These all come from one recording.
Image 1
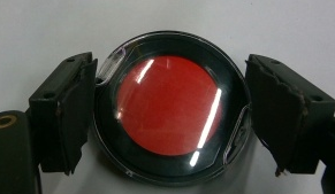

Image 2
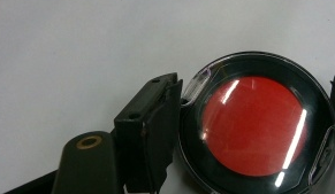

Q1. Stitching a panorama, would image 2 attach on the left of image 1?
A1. Yes

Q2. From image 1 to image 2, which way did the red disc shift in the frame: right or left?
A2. Right

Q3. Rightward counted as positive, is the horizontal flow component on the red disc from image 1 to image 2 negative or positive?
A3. Positive

